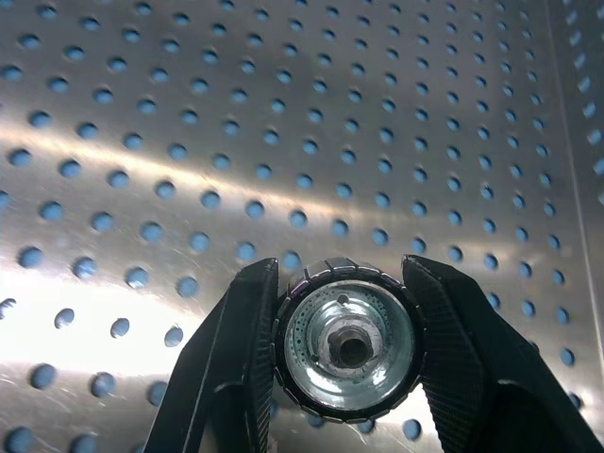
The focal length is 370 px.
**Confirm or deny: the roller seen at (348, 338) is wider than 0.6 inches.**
Yes

